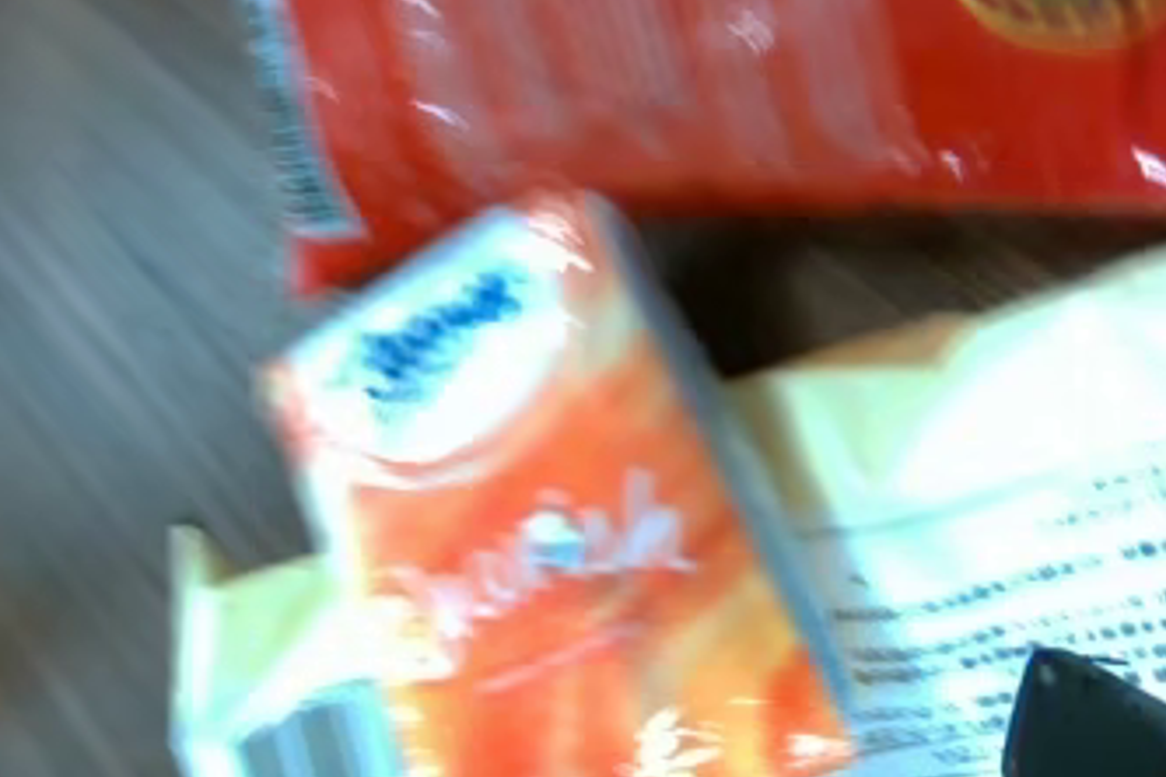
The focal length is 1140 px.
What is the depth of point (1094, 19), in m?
0.118
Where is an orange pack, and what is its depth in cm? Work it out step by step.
Location: (530, 481)
Edge pixels: (365, 611), (752, 456)
Apparent span = √((752 - 365)² + (611 - 456)²) = 417 px
Actual span ≈ 5.2 cm
Distance = focal length · actual span / apparent span = 1140 · 5.2 / 417 = 14.2 cm
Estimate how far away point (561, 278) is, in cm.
13.6
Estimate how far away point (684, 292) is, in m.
0.174
